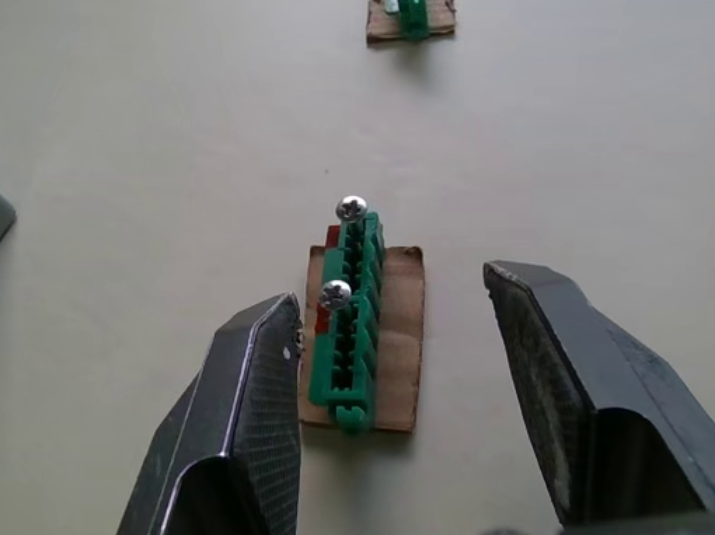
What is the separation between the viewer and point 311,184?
0.164m

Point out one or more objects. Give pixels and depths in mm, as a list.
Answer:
- small green component [352, 321]: 121 mm

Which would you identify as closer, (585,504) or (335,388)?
(585,504)

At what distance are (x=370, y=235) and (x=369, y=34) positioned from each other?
0.093 metres

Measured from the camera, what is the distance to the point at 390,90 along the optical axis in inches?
7.11

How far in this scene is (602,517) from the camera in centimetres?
6.6

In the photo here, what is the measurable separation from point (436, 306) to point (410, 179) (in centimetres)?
4.2

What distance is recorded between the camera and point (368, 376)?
11.7 centimetres

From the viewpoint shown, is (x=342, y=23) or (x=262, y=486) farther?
(x=342, y=23)

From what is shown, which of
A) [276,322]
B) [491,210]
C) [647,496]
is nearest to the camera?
[647,496]

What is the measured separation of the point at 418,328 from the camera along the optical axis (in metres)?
0.132

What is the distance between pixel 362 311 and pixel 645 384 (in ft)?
0.215

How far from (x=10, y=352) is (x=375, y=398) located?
0.109 metres

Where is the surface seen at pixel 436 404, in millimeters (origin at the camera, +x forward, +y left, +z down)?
(125, -18, 31)

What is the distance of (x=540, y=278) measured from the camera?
8.4cm

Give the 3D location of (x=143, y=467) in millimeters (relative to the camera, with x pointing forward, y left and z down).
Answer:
(62, 25, 23)

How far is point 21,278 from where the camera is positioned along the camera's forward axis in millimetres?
166

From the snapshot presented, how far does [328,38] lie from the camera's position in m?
0.195
